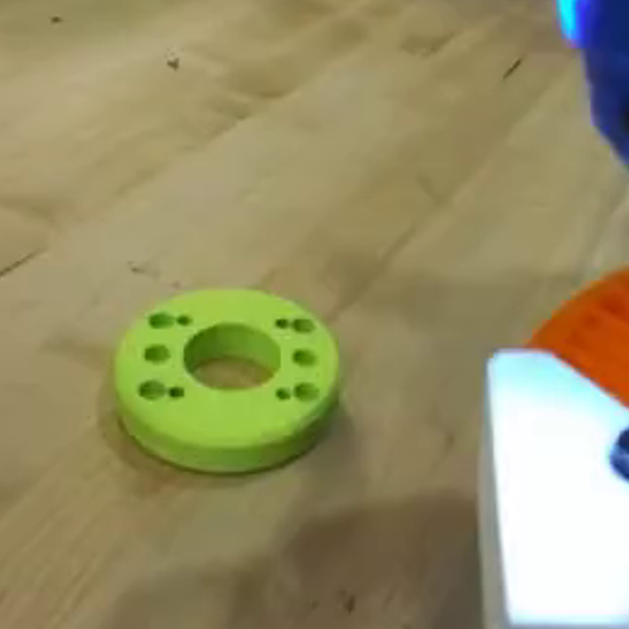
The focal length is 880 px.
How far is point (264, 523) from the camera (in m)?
0.315
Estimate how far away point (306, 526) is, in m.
0.317
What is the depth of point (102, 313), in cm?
38.3
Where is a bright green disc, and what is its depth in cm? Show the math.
Position in the image: (216, 429)
Edges: (114, 381), (337, 381)
Size in pixels = 337 − 114 = 223 px
True size ≈ 8.3 cm
Distance from the camera = focal length × true size ÷ size in pixels = 880 × 8.3 ÷ 223 = 32.8 cm
